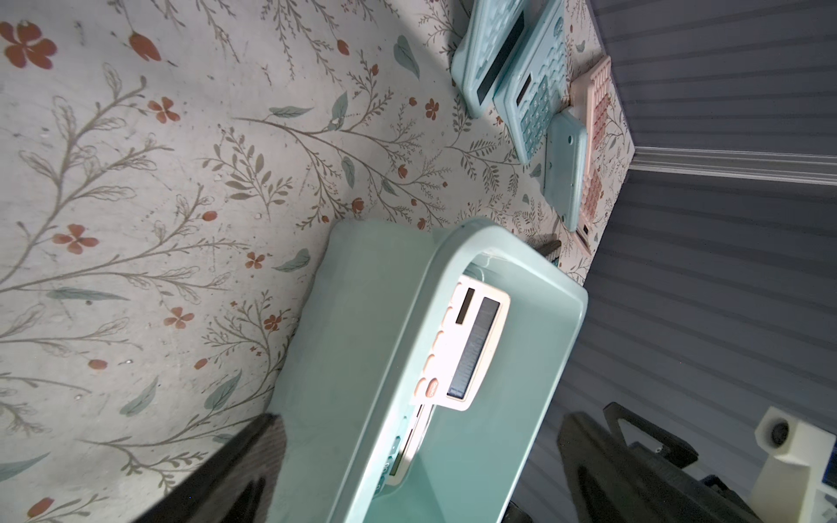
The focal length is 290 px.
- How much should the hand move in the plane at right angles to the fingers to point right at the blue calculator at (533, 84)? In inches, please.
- right by 4.9 inches / up by 4.1 inches
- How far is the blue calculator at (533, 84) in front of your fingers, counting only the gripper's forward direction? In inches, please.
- approximately 11.6 inches
